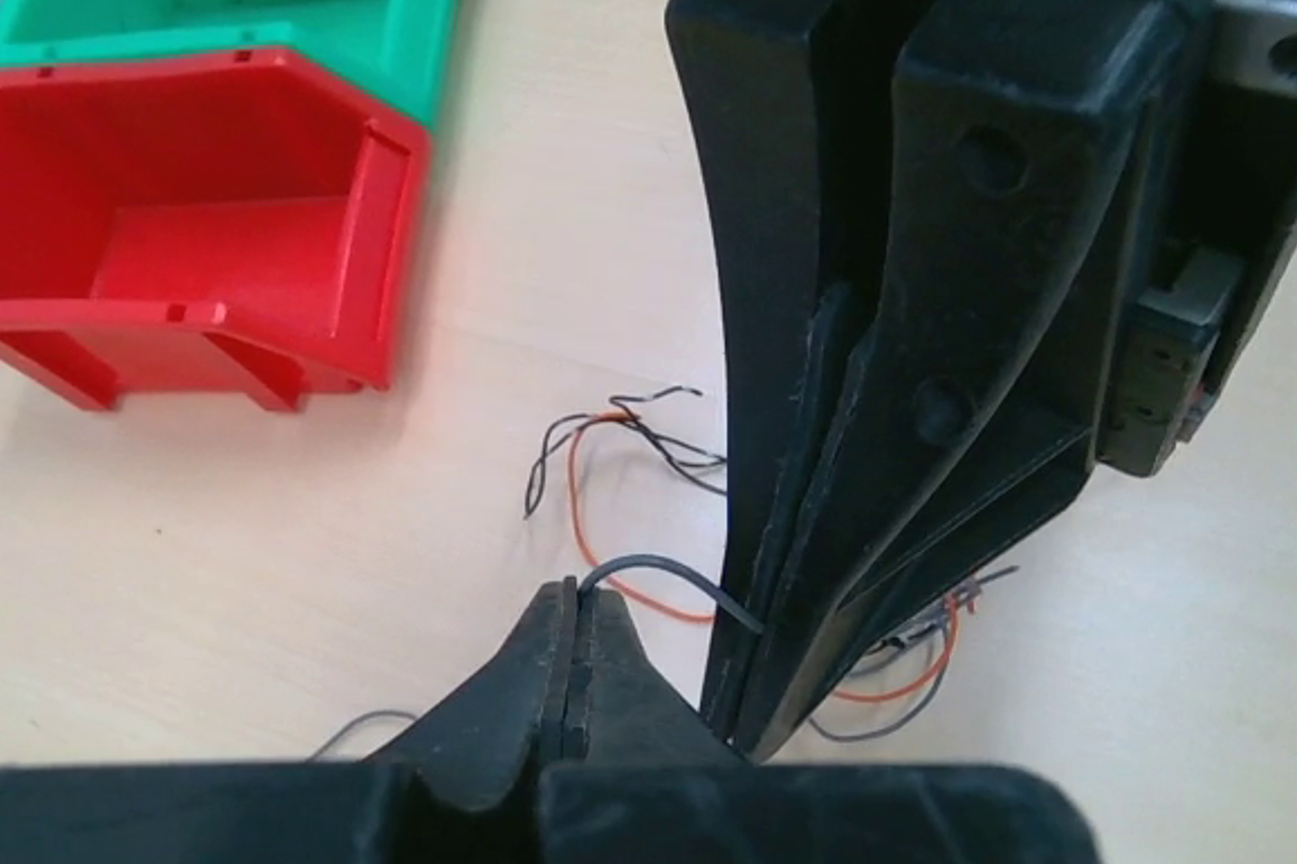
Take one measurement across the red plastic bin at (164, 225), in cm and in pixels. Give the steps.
Real size: about 12.9 cm
Opposite edges: (160, 61), (160, 389)
Size in the image = 389 - 61 = 328 px
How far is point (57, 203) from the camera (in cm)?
38.6
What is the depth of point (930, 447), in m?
0.11
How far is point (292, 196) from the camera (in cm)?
40.4
